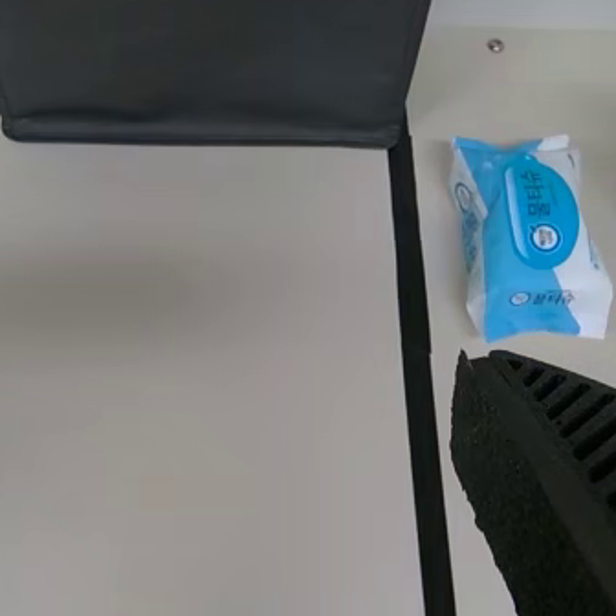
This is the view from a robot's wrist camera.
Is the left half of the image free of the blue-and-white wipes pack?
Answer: yes
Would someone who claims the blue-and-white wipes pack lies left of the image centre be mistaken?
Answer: yes
